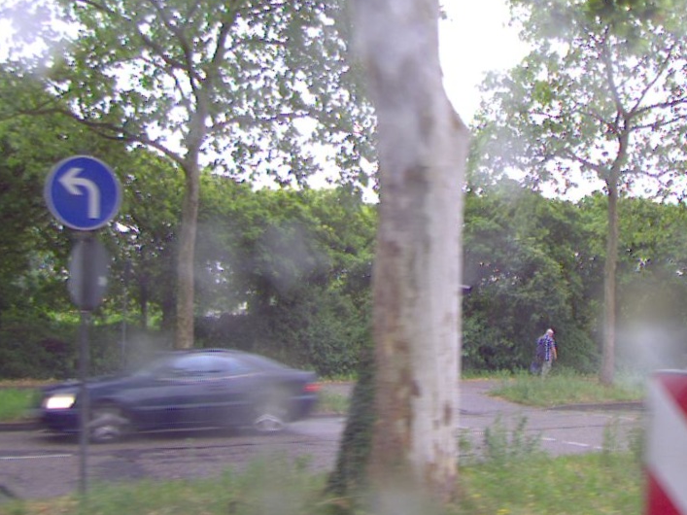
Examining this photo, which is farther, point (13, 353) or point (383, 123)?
point (13, 353)

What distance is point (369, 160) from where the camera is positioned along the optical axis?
6.36 m

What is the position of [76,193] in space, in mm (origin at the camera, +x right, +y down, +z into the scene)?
(-2220, -501, 8071)

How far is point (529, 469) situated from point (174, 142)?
1552cm

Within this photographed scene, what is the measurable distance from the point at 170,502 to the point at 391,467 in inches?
92.9

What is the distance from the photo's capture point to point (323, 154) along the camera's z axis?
79.5 feet

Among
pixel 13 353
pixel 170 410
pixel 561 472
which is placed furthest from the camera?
pixel 13 353

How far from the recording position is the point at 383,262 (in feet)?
20.6

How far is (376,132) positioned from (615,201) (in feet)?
76.7

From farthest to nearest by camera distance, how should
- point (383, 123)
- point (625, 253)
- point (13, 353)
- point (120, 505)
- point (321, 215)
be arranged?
point (625, 253)
point (321, 215)
point (13, 353)
point (120, 505)
point (383, 123)

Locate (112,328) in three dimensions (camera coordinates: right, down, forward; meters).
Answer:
(-6.75, 2.02, 27.97)

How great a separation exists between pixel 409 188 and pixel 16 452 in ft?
26.5

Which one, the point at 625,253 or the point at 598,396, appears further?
the point at 625,253

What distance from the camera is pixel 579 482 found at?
868cm

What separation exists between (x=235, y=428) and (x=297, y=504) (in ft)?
29.9

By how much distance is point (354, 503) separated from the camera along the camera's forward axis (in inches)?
238

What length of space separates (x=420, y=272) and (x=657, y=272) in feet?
96.3

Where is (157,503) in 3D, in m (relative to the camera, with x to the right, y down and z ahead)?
(-1.52, 1.94, 7.74)

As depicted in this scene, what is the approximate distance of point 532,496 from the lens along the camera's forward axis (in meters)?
8.01

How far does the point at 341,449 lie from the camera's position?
6.35 meters

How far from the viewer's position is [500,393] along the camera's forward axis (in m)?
22.9

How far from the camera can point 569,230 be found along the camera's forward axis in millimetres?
34022

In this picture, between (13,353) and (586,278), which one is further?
(586,278)
